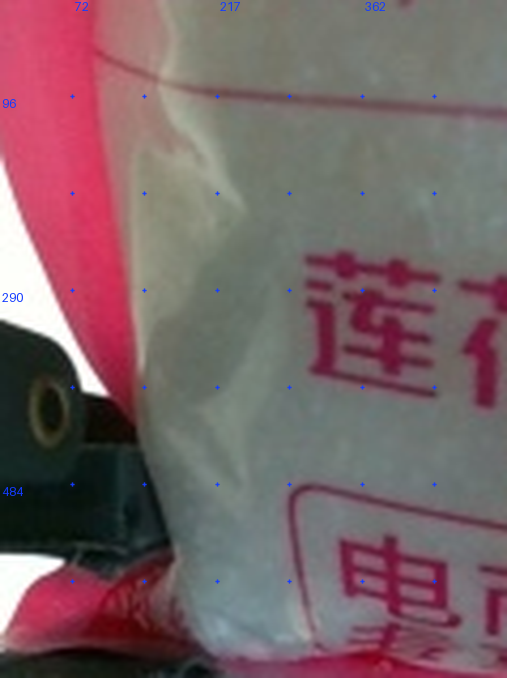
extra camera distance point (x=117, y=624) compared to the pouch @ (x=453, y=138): 1.1 in
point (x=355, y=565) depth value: 2.8 in
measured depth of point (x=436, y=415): 2.5 in
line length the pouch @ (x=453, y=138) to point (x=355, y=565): 1.3 in
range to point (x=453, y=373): 2.5 in
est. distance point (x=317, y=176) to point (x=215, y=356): 0.6 in
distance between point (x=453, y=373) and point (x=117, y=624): 1.7 in
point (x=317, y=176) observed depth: 2.5 in
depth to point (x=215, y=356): 2.9 in
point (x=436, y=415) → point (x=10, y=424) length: 1.2 in
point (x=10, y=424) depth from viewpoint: 2.6 in
